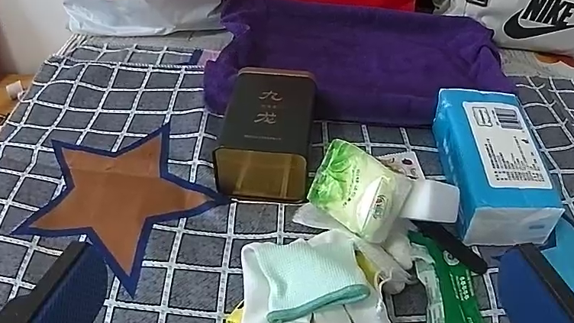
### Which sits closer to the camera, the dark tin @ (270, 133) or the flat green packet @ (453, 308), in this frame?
I'd say the flat green packet.

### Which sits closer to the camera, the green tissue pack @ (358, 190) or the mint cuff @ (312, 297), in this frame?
I'd say the mint cuff.

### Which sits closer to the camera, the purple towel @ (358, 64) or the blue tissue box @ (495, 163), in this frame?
I'd say the blue tissue box.

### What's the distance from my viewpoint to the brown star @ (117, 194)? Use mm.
Approximately 403 millimetres.

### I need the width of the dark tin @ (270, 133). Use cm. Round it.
It measures about 8 centimetres.

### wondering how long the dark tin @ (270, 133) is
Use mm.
128 millimetres end to end.

